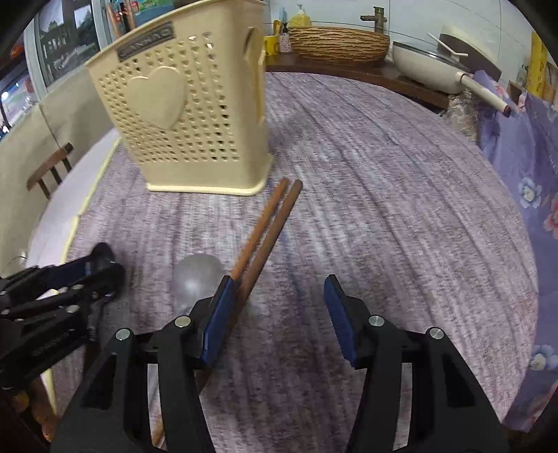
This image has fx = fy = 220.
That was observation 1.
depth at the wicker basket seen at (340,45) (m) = 0.466
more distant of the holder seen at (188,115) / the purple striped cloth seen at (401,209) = purple striped cloth
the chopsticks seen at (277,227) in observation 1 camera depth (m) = 0.157
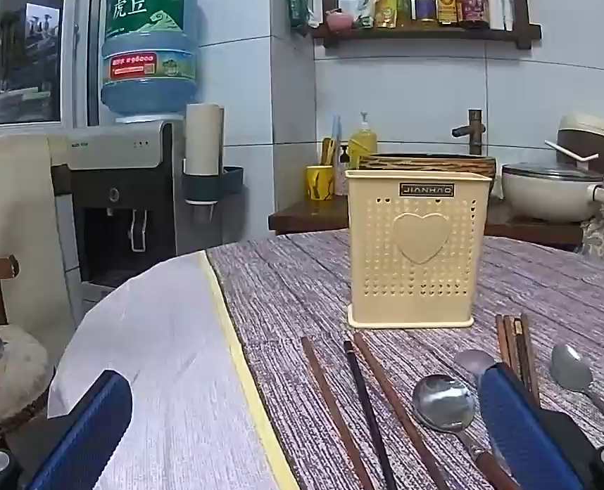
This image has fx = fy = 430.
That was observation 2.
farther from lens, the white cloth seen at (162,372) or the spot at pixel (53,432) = white cloth seen at (162,372)
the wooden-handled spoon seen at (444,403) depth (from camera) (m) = 0.266
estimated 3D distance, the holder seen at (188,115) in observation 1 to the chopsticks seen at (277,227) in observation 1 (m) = 0.103
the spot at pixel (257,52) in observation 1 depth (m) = 0.118
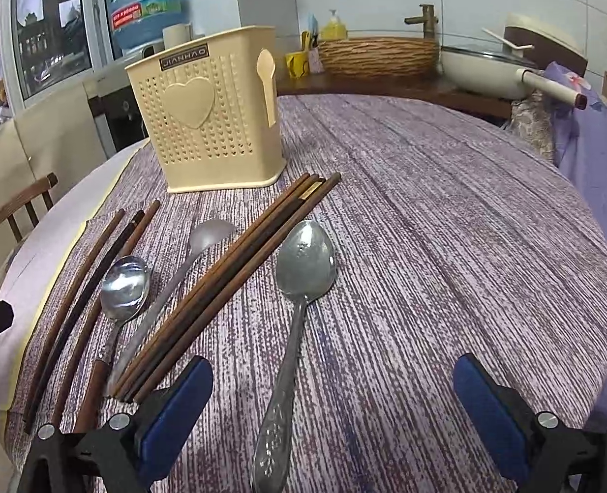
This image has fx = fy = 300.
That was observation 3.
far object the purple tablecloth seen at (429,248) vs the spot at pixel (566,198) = spot at pixel (566,198)
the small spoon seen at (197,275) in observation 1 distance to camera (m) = 0.137
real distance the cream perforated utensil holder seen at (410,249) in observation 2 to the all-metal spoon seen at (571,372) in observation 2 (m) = 0.189
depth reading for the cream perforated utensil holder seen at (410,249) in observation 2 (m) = 0.404
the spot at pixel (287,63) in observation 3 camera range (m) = 1.019
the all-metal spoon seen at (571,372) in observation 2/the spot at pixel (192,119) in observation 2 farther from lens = spot at pixel (192,119) in observation 2
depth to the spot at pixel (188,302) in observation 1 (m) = 0.125
